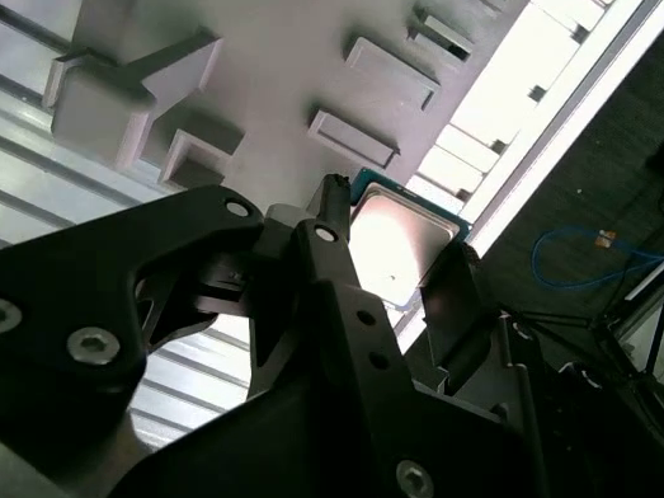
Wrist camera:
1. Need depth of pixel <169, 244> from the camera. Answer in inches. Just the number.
3.6
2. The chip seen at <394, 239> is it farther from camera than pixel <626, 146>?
no
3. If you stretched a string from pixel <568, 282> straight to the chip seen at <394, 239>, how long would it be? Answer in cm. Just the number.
138.8
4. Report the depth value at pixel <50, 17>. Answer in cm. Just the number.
30.4
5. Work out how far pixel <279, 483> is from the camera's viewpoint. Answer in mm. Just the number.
63
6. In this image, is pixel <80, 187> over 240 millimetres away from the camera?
yes
